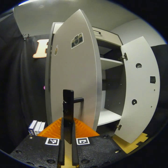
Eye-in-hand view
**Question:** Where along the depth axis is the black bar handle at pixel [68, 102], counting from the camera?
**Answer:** About 11.7 cm

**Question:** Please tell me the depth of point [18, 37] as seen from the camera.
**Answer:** About 39.2 cm

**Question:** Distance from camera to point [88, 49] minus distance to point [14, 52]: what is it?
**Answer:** About -27.8 cm

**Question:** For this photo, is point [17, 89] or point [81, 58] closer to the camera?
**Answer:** Point [81, 58]

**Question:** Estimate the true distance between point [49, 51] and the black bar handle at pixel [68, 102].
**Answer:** About 29.5 cm

